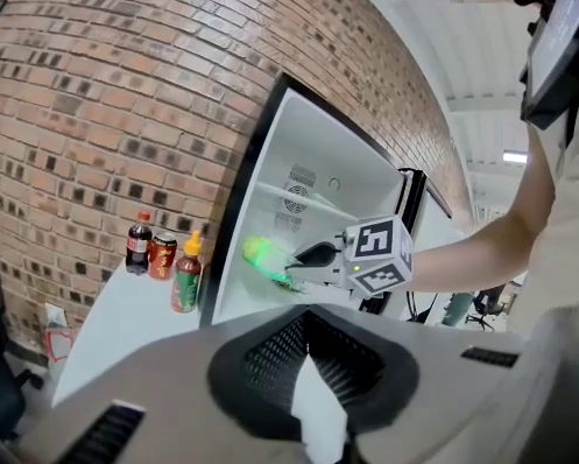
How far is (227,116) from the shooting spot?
0.462m

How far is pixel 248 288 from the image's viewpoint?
44.1 centimetres

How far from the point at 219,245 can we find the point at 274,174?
28.4cm

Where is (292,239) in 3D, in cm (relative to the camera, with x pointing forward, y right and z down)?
(55.2, 1.1, 2.4)

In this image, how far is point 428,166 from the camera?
1.187m

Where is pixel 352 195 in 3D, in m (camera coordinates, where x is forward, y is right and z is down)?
(0.535, 0.203, -0.117)

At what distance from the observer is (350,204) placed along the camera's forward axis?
538 mm

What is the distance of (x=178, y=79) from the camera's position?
35.9cm

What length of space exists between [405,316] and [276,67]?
98.9 cm

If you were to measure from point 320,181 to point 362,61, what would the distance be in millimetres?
745

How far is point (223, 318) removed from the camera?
30.4 cm

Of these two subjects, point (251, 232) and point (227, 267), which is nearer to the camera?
point (227, 267)

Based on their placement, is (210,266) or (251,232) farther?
(251,232)

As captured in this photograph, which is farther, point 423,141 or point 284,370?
point 423,141

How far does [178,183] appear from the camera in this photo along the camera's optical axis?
462 millimetres

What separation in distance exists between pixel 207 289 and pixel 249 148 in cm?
22.4

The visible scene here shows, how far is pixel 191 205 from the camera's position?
0.499m
